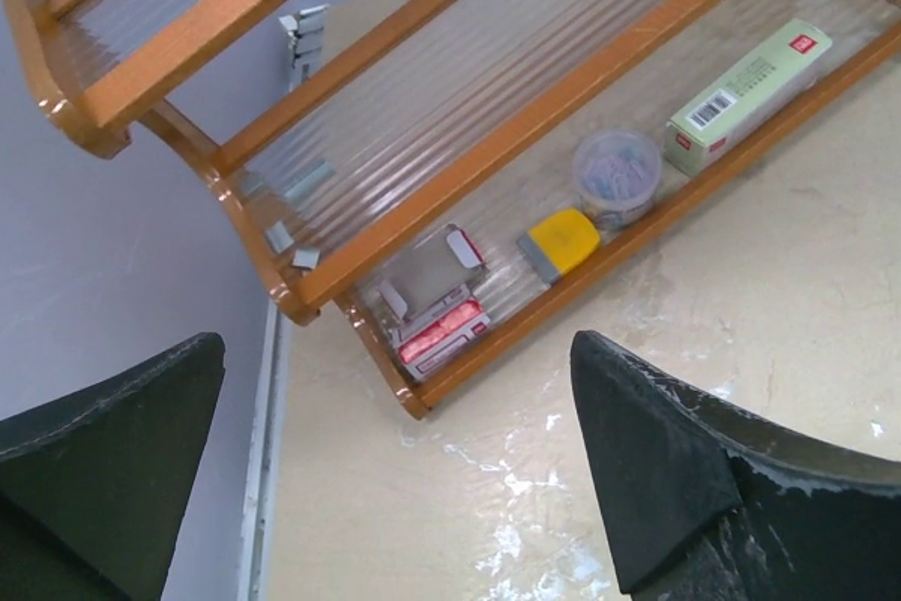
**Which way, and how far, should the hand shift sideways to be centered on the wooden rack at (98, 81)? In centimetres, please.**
12.2 centimetres left

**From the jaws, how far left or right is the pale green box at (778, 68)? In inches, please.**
9.8 inches right

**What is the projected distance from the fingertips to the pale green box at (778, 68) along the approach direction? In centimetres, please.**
27.0 centimetres

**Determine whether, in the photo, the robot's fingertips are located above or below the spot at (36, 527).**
above

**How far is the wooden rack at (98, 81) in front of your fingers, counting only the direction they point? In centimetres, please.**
12.2 centimetres

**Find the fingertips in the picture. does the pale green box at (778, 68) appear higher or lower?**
higher

